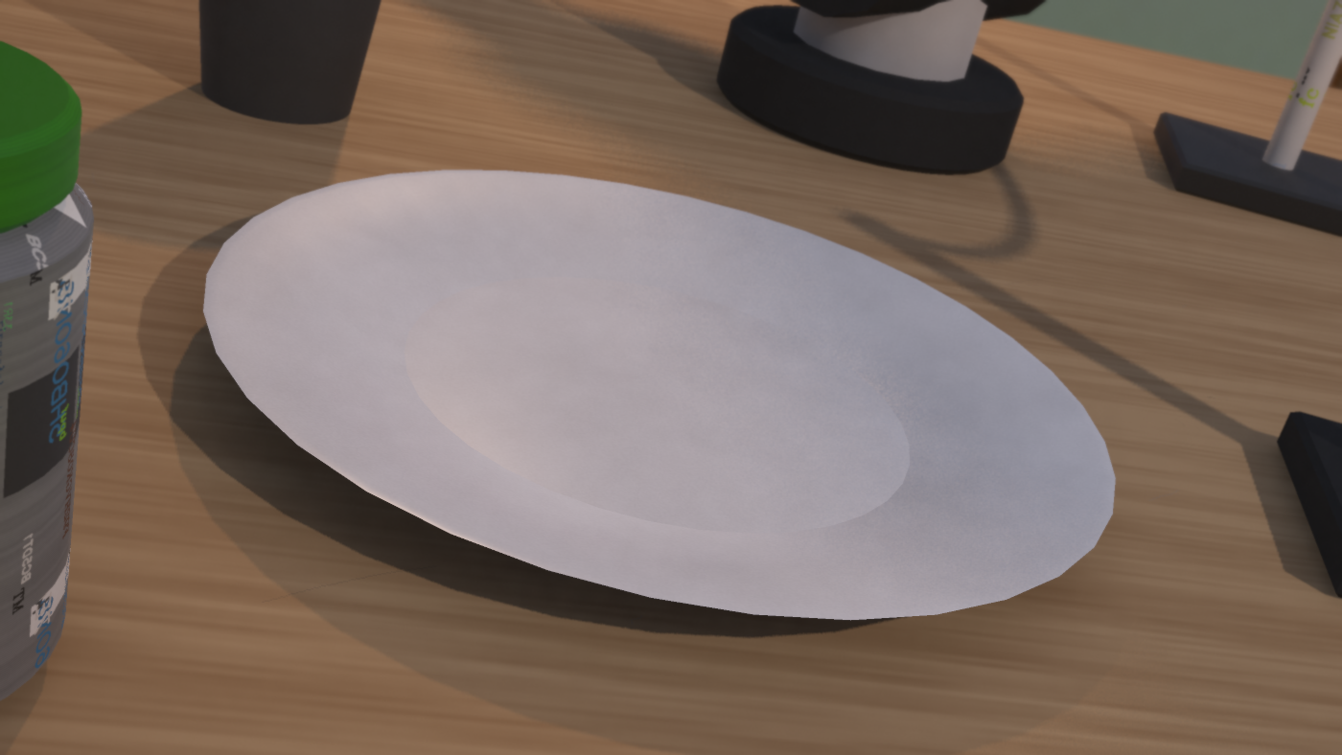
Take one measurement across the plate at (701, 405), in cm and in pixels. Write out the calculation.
Real span ≈ 23.9 cm
Edges: (207, 274), (1111, 515)
Span in the image = sqrt((1111 - 207)^2 + (515 - 274)^2) = 936 px
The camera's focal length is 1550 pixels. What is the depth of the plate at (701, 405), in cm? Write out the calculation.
Distance from the camera = focal length * real span / span in the image = 1550 * 23.9 / 936 = 39.6 cm
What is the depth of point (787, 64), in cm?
68.2
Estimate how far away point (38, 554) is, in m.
0.26
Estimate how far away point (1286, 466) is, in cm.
48.8
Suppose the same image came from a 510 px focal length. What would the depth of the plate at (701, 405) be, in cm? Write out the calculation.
Distance from the camera = focal length * real span / span in the image = 510 * 23.9 / 936 = 13.0 cm
